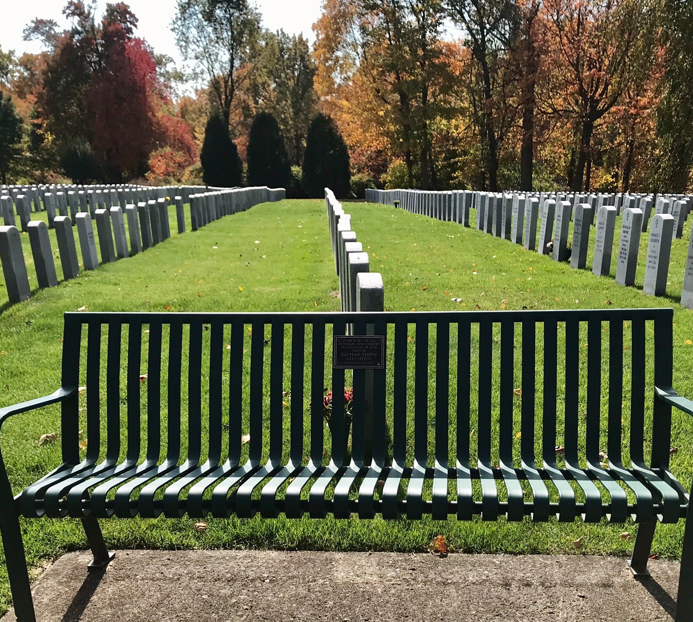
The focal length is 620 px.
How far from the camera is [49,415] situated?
4858 mm

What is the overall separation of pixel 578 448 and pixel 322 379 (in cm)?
234

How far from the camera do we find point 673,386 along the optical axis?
5.08 metres

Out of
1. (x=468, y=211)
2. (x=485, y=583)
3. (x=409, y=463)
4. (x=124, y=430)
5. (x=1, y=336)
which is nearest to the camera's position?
(x=485, y=583)

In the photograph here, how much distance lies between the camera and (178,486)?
107 inches

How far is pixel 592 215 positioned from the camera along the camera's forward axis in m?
10.9

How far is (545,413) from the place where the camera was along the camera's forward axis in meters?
3.02

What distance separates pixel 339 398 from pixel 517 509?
0.99m

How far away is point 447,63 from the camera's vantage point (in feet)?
123

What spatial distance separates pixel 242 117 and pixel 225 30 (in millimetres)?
8809

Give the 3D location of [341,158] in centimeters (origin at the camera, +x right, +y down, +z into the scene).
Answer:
(-35, -1037, 4218)

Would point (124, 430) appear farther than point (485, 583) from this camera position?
Yes

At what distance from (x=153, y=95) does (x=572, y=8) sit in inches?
1357

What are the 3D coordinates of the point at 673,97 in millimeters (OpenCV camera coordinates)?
(12468, -8142, 23436)

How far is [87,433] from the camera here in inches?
126

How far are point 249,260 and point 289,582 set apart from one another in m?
9.55

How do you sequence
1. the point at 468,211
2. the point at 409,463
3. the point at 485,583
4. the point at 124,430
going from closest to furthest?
the point at 485,583
the point at 409,463
the point at 124,430
the point at 468,211

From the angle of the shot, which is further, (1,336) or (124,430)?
(1,336)

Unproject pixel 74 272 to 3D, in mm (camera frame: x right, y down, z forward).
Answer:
(-4456, -636, 10233)

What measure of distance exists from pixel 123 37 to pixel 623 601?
180ft

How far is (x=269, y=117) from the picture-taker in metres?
42.6

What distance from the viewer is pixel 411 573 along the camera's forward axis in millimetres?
3019

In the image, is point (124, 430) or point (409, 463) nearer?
point (409, 463)
